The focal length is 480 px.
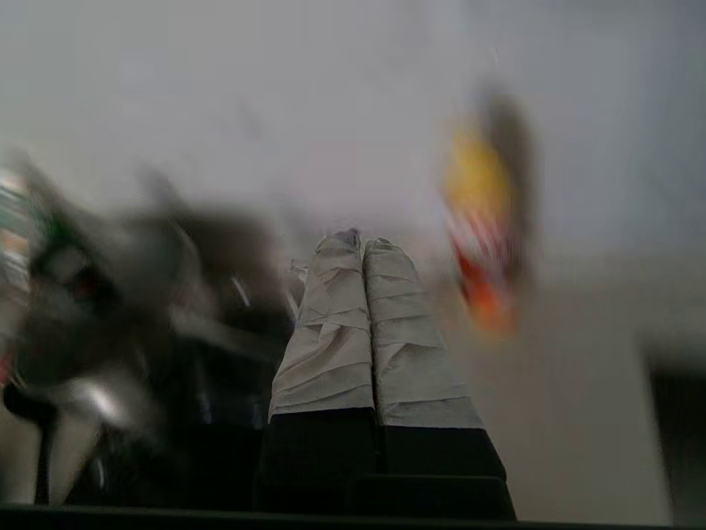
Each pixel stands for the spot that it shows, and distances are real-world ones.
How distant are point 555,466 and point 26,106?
0.70 meters

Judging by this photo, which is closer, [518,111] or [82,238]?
[518,111]

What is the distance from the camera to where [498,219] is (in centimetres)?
50.0

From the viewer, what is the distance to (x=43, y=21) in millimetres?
461

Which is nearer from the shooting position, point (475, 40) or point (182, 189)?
point (475, 40)

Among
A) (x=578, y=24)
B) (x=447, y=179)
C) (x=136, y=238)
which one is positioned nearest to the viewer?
(x=578, y=24)

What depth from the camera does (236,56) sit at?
17.29 inches

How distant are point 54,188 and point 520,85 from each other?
0.60 metres

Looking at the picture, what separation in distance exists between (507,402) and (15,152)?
0.69 meters

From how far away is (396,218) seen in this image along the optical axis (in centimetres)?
54.7

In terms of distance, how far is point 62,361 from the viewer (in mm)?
496

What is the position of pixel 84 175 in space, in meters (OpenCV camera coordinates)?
(-0.357, -0.119, 0.603)

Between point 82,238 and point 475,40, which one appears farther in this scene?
point 82,238

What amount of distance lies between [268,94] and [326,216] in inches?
6.28

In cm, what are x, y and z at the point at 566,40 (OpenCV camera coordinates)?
(16.2, -17.1, 38.0)

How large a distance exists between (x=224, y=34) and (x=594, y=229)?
40.5 cm

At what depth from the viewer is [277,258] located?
642mm

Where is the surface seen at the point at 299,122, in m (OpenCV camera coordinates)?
(-0.055, -0.142, 0.477)

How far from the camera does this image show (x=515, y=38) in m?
0.38

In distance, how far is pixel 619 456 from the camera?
441 mm

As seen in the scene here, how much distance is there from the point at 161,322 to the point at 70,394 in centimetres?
11.7

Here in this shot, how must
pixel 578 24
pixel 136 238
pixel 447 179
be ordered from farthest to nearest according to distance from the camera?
pixel 136 238
pixel 447 179
pixel 578 24

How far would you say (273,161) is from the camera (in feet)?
1.71
